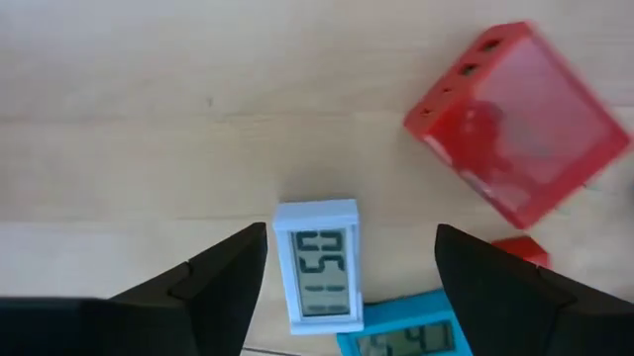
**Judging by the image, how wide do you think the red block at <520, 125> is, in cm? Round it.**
About 6 centimetres across.

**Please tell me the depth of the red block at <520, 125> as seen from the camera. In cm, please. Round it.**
Roughly 10 centimetres.

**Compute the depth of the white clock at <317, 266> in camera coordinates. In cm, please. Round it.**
The depth is 14 centimetres.

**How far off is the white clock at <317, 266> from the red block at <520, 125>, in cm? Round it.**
I'd say 9 centimetres.

